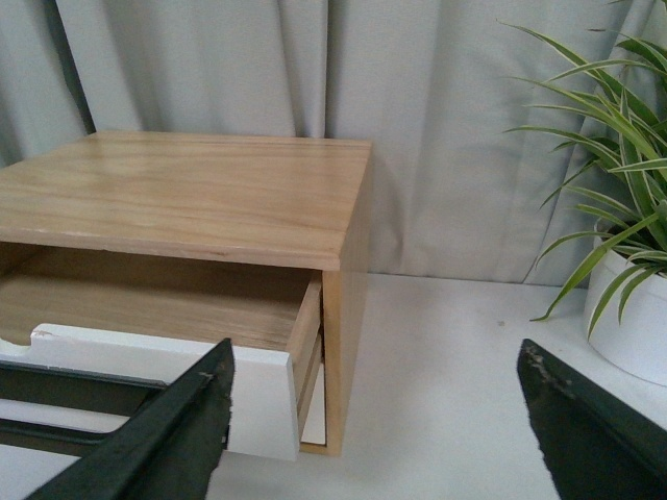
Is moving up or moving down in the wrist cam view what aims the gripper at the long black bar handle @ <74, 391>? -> down
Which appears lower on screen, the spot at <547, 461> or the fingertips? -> the spot at <547, 461>
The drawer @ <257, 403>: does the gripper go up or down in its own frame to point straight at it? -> down
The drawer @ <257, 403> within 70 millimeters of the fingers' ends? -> no
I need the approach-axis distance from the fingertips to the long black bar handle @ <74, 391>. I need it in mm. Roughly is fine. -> 85 millimeters
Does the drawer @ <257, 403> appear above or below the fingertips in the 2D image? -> below
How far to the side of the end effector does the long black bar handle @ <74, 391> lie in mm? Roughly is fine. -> left by 154 millimeters
